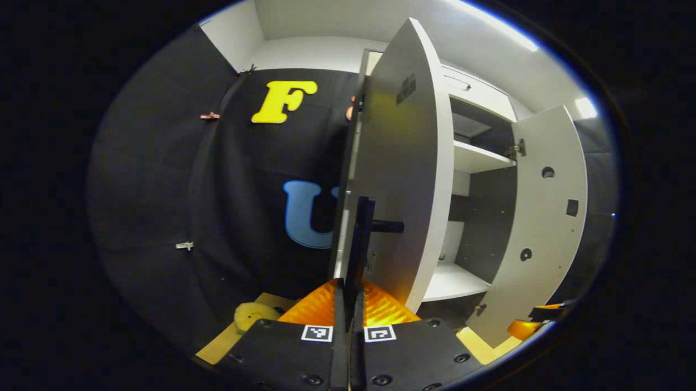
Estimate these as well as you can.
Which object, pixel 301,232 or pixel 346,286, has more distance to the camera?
pixel 301,232
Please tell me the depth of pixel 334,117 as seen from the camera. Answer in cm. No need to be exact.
about 27 centimetres
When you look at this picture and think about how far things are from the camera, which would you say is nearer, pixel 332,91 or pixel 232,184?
pixel 332,91
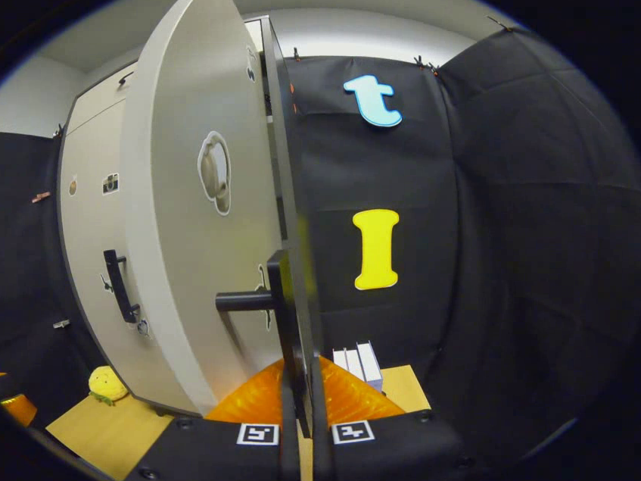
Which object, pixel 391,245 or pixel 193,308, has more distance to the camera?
pixel 391,245
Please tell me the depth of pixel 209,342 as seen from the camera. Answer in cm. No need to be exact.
about 9 centimetres
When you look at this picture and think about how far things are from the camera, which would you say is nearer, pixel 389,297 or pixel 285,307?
pixel 285,307
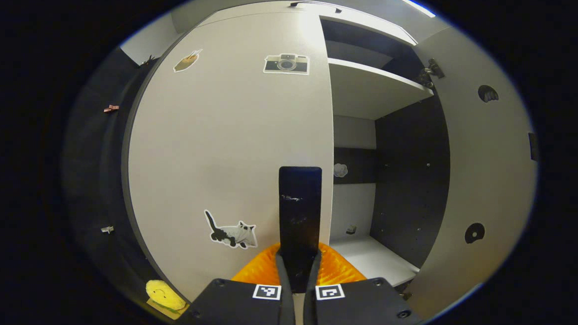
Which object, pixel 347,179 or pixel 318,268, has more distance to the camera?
pixel 347,179
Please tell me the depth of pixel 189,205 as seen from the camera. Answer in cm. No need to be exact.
about 13 centimetres
